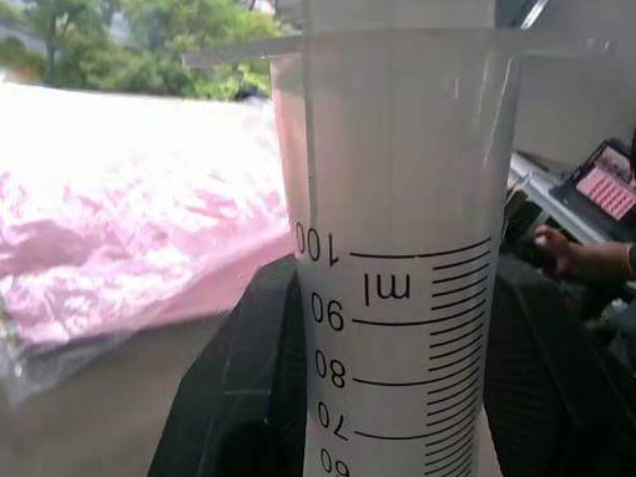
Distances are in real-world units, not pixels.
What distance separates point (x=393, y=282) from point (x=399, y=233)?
0.7 cm
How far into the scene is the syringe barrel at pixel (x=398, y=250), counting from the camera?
6.8 cm
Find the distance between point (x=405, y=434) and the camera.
7.8 cm
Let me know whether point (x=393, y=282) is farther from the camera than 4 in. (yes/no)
no
